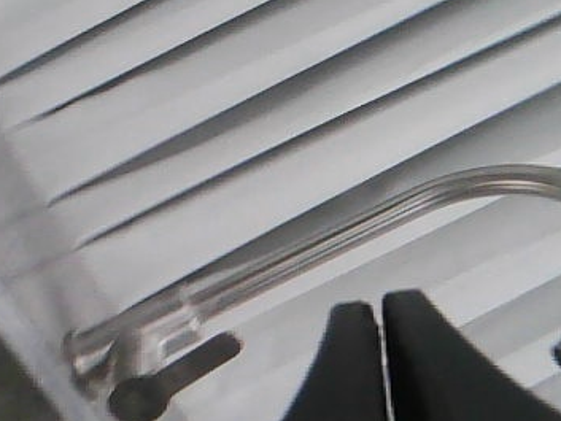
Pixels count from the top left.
[request] If you stretched a string from the spot at pixel column 366, row 104 straight to the spot at pixel column 80, row 270, how long would it be? Answer in millimeters. Number only.
[reply] 276
[request] Give a pixel on a curved spout, and its distance along the optical axis in millimeters.
[reply] column 466, row 185, 527mm
[request] How distant is the spot at pixel column 261, row 115 from the spot at pixel column 518, row 75? Answer in millimeters. Number only.
[reply] 221
